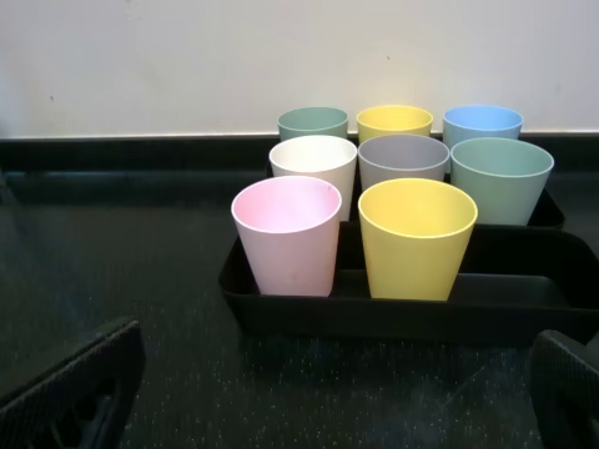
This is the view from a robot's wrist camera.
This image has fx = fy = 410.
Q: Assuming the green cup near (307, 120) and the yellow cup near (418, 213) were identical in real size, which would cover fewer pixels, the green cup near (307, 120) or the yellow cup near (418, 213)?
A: The green cup
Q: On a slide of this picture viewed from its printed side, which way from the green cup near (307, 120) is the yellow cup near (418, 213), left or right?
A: Right
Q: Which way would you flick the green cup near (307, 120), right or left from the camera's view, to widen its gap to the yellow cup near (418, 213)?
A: Left
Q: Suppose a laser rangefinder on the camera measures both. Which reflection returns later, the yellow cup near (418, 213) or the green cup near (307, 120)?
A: The green cup
